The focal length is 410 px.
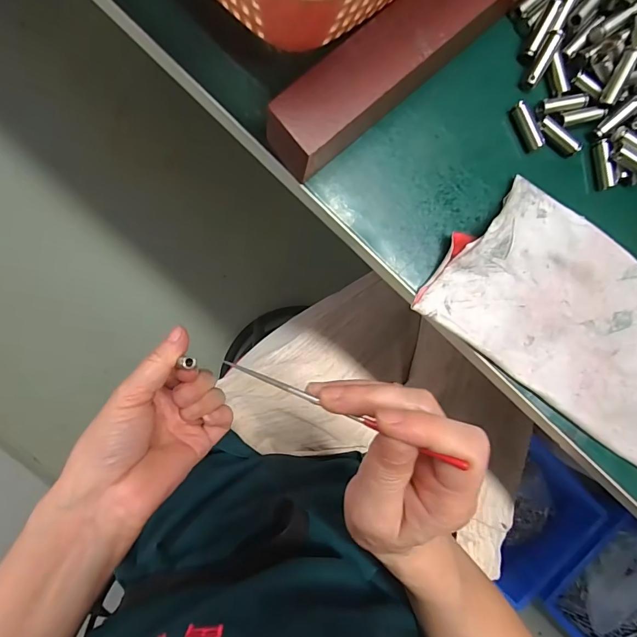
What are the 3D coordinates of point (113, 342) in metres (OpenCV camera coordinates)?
(-0.546, 0.063, 1.083)

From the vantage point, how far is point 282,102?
6.26 inches

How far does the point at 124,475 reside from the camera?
223 mm

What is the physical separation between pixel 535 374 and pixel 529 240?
6.7cm

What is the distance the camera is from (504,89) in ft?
0.687

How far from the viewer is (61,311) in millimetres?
1054

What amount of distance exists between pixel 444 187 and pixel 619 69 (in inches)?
3.88

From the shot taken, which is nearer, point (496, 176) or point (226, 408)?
point (496, 176)

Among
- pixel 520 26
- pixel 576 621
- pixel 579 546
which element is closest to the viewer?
pixel 520 26

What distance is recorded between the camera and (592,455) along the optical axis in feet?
0.697

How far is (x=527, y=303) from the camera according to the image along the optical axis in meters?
0.207

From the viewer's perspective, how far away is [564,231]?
0.201 meters

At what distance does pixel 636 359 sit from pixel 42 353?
46.64 inches

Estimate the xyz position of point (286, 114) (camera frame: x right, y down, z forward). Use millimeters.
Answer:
(-12, -80, 159)

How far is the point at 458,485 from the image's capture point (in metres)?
0.165

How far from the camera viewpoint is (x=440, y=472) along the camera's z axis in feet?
0.558

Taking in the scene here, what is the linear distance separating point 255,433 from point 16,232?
989mm

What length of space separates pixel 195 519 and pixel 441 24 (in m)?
0.337

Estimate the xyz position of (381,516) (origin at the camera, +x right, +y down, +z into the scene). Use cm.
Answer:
(2.8, 8.8, 18.1)

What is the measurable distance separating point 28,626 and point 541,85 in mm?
384

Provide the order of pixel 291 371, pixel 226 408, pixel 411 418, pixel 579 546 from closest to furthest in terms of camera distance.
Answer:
pixel 411 418
pixel 226 408
pixel 291 371
pixel 579 546

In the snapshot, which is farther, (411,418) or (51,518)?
(51,518)

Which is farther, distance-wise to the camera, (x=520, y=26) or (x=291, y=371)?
(x=291, y=371)
